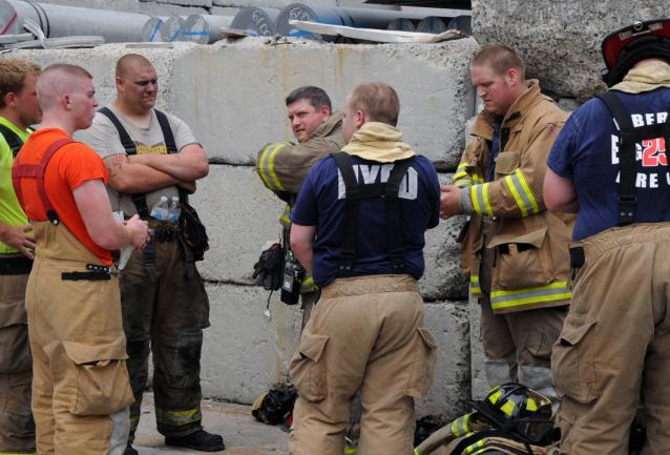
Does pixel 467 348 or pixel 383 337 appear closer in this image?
pixel 383 337

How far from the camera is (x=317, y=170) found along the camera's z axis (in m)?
8.89

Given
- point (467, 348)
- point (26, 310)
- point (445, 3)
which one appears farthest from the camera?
point (445, 3)

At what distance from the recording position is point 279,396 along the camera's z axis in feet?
42.3

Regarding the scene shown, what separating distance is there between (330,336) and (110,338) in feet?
2.93

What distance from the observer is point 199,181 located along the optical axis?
45.8 feet

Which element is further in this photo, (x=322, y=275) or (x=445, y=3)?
(x=445, y=3)

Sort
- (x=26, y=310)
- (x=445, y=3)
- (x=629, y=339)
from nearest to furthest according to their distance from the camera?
(x=629, y=339), (x=26, y=310), (x=445, y=3)

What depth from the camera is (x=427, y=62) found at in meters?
11.9

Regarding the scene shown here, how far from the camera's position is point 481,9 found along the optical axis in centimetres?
1142

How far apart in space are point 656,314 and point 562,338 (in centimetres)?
48

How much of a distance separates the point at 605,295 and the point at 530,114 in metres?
2.66

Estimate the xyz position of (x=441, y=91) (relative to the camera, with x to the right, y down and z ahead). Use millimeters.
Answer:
(544, -691, 11864)

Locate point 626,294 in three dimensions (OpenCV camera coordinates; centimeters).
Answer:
(96, 22, 768)

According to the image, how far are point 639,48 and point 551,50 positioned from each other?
309 centimetres

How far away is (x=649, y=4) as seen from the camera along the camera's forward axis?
10.6 m

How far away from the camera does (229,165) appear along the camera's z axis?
13626mm

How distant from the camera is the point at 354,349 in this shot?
887 centimetres

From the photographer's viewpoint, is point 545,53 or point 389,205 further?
point 545,53

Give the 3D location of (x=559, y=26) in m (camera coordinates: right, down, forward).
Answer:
(1.06, -0.95, 11.01)

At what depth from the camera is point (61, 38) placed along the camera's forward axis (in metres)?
15.5

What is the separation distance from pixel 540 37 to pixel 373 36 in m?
1.70

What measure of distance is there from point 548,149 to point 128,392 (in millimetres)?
2170
